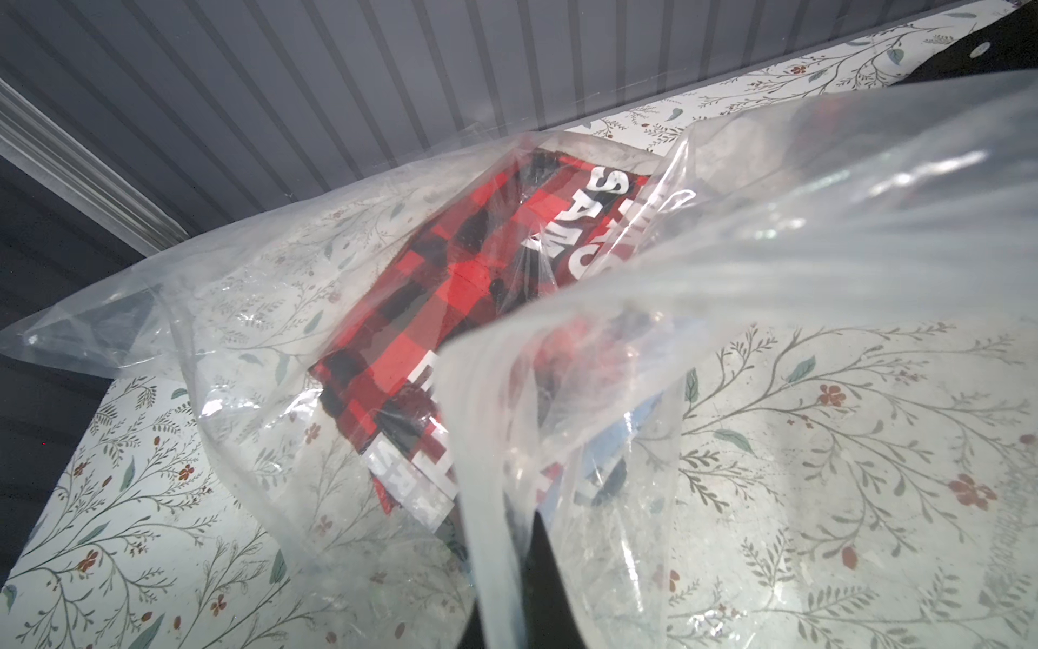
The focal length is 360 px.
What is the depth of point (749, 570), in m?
0.213
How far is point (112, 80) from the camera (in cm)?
40.1
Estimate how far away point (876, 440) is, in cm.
23.1
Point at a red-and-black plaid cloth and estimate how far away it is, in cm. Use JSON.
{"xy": [369, 368], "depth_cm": 25.1}
